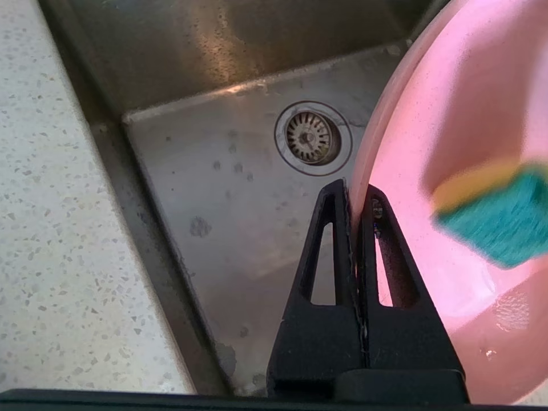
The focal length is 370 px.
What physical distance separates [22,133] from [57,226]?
0.07 meters

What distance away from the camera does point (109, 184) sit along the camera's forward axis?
274 mm

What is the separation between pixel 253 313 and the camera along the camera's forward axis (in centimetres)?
47.0

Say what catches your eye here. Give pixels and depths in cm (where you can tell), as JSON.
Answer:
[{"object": "sponge", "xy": [506, 228]}, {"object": "drain", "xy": [313, 138], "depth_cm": 53.6}]

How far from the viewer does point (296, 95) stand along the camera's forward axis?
21.59 inches

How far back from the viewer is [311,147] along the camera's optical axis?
1.746ft

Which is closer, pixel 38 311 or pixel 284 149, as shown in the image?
pixel 38 311

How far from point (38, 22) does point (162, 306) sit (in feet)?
0.79

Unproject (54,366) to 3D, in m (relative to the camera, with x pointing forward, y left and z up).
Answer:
(0.238, 0.135, -0.100)

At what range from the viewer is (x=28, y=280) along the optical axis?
0.25m

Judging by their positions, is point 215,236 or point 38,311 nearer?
point 38,311

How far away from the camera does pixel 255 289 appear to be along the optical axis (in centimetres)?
47.9

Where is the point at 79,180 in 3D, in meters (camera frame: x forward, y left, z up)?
(0.270, 0.135, 0.018)

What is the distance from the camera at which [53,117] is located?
0.28 meters

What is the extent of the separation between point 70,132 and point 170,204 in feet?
0.66

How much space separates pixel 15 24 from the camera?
29.5cm

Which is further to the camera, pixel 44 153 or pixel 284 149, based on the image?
pixel 284 149

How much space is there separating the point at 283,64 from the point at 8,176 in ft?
1.24
